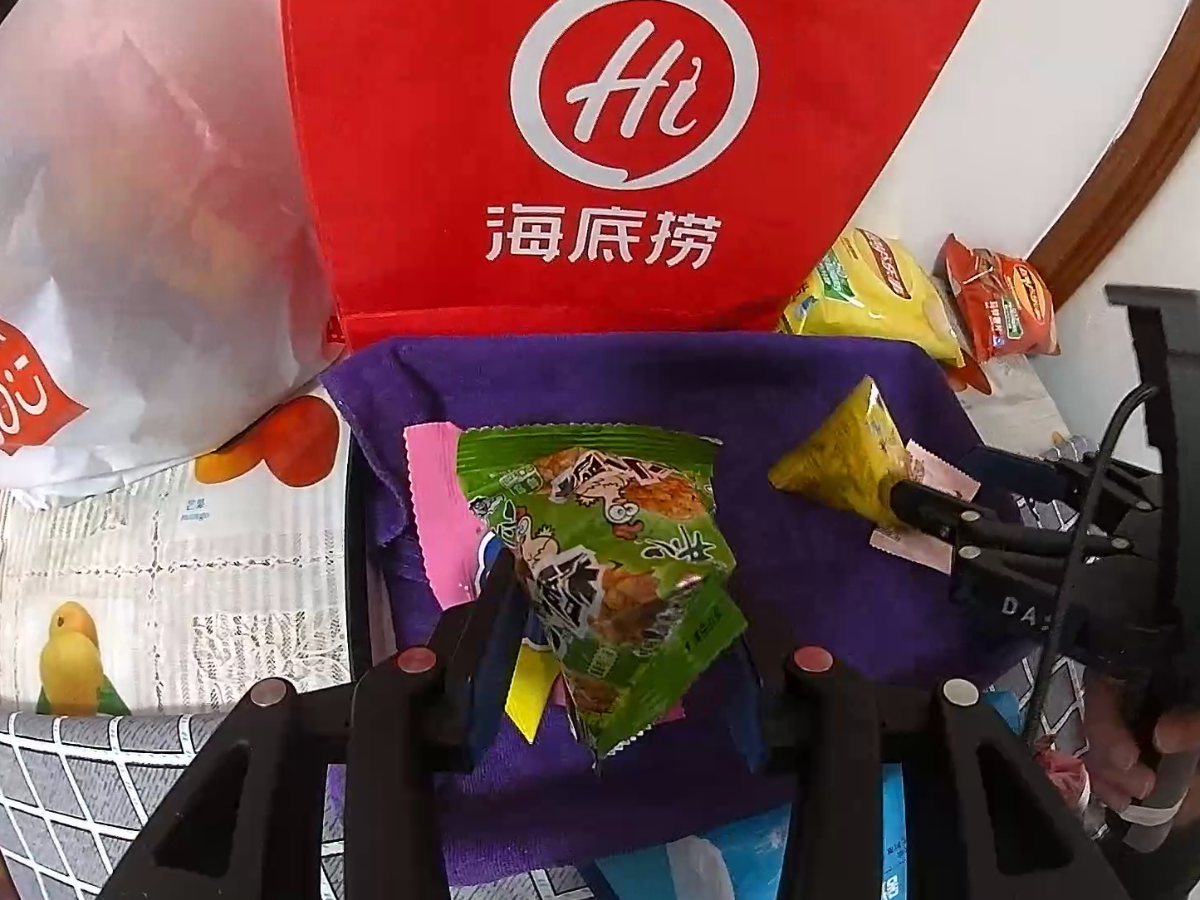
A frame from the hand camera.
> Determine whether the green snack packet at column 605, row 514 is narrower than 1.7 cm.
no
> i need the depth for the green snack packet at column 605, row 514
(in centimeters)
9.9 cm
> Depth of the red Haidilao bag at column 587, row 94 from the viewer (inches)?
5.4 in
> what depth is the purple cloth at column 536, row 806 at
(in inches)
5.4 in
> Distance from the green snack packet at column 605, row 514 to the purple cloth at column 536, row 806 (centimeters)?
11.9 cm
